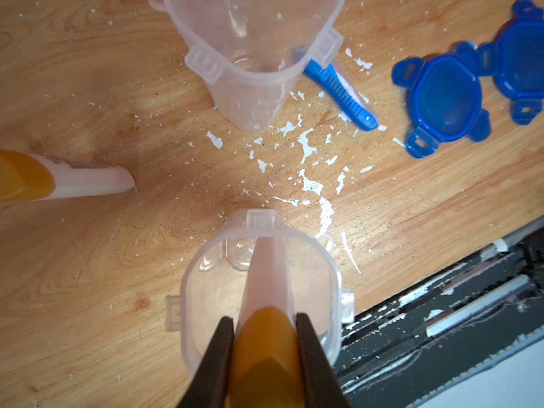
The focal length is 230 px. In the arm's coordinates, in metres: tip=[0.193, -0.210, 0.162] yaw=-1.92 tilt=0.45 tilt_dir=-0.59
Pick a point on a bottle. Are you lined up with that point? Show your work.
Bottle: pixel (0, 174)
Where the gripper would land: (266, 326)
Gap right in the picture: about -0.124 m
Gap up in the picture: about 0.061 m
Picture right, in the arm's axes = (cos(yaw), sin(yaw)) = (cos(-1.92), sin(-1.92)) = (-0.342, -0.940)
Picture up, in the arm's axes = (-sin(yaw), cos(yaw)) = (0.940, -0.342)
Move = gap right * picture right + gap up * picture up = -0.124 * (-0.342, -0.940) + 0.061 * (0.940, -0.342) = (0.100, 0.096) m
Goal = tip + move = (0.193, -0.210) + (0.100, 0.096) = (0.293, -0.114) m
Distance to move = sqrt(0.100^2 + 0.096^2) = 0.139 m
Lined up (within 0.02 m)? 0.139 >= 0.02, so no
